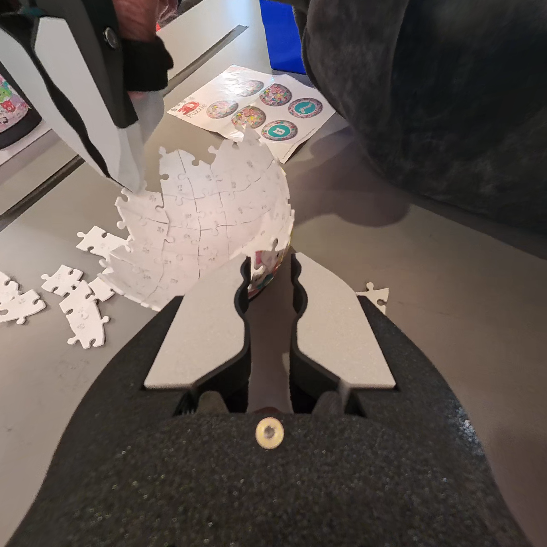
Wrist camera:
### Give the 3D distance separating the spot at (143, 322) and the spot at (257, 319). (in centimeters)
They're about 10 cm apart.

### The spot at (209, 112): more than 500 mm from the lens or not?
no

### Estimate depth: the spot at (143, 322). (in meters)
Roughly 0.20 m.

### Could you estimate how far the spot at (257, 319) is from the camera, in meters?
I'd say 0.19 m.

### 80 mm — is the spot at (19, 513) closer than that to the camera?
no

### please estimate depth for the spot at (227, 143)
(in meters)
Estimated at 0.17 m.

